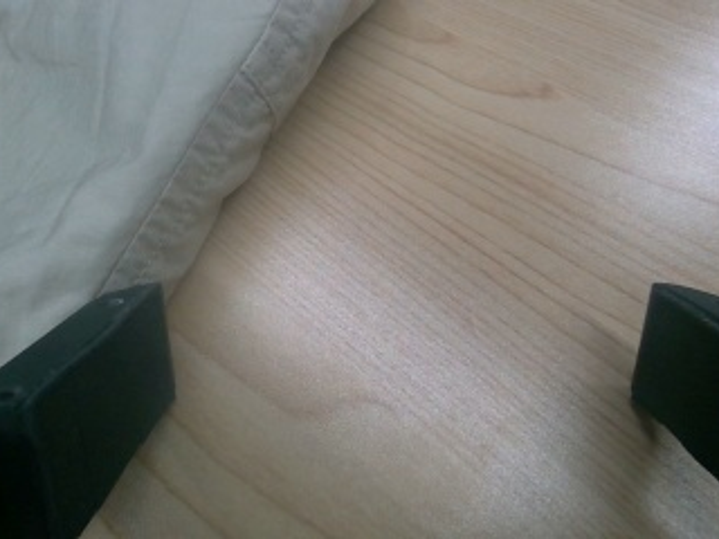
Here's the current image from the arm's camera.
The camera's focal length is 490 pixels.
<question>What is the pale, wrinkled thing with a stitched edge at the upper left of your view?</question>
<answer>It is a piece of light-coloured fabric, possibly a garment.</answer>
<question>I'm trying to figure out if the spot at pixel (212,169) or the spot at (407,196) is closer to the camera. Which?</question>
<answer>The spot at pixel (212,169) is the nearer one.</answer>
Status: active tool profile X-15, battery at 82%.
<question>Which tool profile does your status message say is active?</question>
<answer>X-15</answer>
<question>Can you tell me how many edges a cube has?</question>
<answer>Twelve edges</answer>
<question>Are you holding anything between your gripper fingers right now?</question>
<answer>No, there is nothing held between my fingers.</answer>
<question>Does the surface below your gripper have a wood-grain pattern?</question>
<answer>Yes, the surface has a visible wood-grain pattern.</answer>
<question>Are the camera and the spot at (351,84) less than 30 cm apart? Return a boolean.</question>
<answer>true</answer>
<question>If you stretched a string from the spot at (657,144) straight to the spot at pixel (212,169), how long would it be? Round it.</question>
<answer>Somewhere around 11 cm.</answer>
